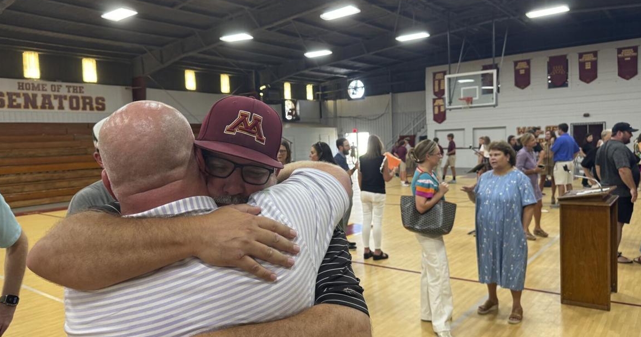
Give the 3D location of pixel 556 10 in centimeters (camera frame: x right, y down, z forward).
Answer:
(627, -420, 1118)

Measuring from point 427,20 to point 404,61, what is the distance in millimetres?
6639

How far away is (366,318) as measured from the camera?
106 centimetres

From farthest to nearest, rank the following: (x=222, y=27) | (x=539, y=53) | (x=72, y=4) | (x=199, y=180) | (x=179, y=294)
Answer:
(x=539, y=53) > (x=222, y=27) > (x=72, y=4) > (x=199, y=180) > (x=179, y=294)

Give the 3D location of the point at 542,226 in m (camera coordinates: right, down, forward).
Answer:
(4.01, 1.05, 7.62)

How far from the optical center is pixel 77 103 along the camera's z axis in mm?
15228

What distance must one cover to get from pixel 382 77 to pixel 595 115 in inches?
419

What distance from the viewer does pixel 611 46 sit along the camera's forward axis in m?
15.2

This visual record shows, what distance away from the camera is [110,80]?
16.2 meters

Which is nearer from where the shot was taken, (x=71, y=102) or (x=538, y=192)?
(x=538, y=192)

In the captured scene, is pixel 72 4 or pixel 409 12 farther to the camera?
pixel 409 12

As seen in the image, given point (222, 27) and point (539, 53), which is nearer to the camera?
point (222, 27)

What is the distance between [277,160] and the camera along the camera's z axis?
1170 mm

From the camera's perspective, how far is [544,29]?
1660 centimetres

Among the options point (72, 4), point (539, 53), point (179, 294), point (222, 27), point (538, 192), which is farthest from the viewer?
point (539, 53)

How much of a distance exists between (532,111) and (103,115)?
55.2ft

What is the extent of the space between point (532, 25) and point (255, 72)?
38.8 feet

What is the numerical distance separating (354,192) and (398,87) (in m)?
10.2

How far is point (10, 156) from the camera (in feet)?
43.2

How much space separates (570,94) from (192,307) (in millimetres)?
18436

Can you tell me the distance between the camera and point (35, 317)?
4347mm

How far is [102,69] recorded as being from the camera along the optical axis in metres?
16.0

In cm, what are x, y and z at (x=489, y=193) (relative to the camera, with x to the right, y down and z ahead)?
(155, 23, 387)
